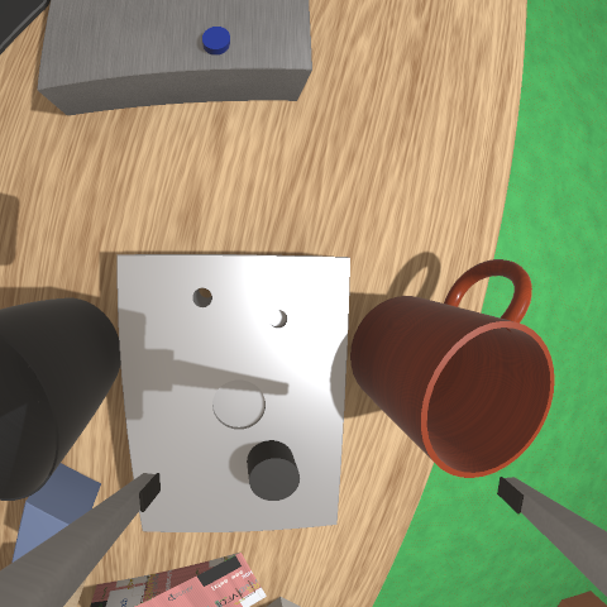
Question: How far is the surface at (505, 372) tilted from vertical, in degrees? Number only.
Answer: 0

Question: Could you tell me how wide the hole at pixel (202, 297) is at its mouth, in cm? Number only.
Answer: 1.0

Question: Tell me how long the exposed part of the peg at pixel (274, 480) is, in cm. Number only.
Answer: 2.2

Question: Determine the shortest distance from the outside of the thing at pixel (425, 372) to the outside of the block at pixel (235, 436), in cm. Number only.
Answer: 1.6

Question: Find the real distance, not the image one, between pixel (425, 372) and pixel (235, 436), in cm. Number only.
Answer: 11.1

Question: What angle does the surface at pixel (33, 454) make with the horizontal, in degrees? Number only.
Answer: 89

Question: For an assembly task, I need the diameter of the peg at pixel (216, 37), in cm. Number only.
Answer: 1.5

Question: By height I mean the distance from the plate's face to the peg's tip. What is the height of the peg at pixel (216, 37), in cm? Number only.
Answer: 0.7

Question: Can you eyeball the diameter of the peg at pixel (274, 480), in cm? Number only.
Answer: 2.7

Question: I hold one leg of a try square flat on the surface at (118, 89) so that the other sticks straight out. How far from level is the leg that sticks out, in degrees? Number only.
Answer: 0

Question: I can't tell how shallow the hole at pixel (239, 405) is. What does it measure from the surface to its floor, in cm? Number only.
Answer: 0.3

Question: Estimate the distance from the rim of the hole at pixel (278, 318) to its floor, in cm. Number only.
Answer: 0.6

